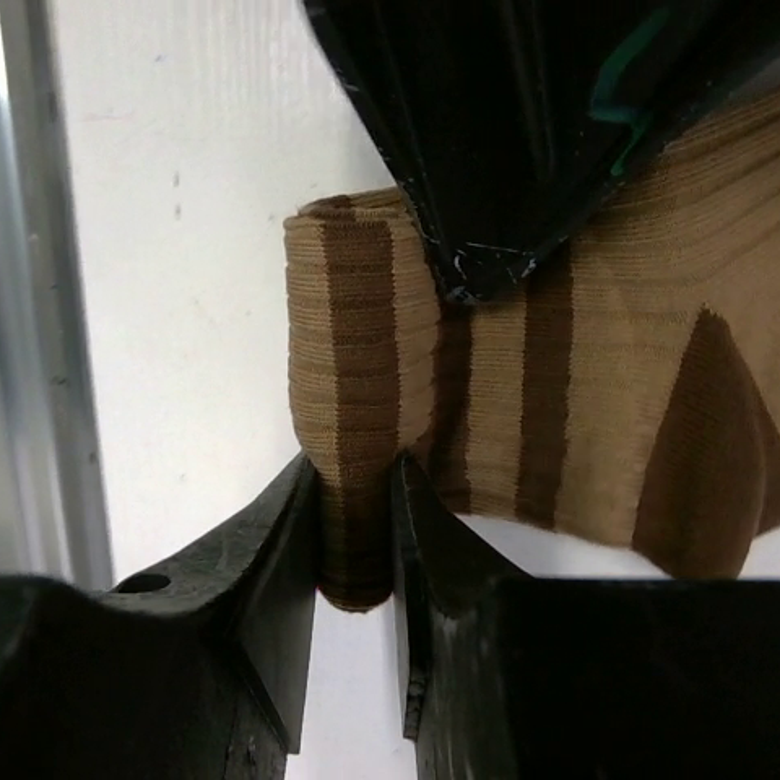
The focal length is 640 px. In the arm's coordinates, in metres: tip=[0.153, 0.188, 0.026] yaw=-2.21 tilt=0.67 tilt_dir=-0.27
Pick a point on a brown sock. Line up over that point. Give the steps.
Brown sock: pixel (678, 389)
Going straight down, the gripper lands at: (356, 466)
Gap right in the picture ≈ 0.068 m
Gap up in the picture ≈ 0.021 m
Picture right, in the arm's axes = (cos(yaw), sin(yaw)) = (cos(-2.21), sin(-2.21)) = (-0.597, -0.803)
Picture up, in the arm's axes = (-sin(yaw), cos(yaw)) = (0.803, -0.597)
Move = gap right × picture right + gap up × picture up = 0.068 × (-0.597, -0.803) + 0.021 × (0.803, -0.597) = (-0.024, -0.067) m
Goal = tip + move = (0.153, 0.188) + (-0.024, -0.067) = (0.129, 0.121) m
Length of the move = √((-0.024)² + (-0.067)²) = 0.071 m
Lined up before moving (within 0.02 m)? 0.071 ≥ 0.02, so no
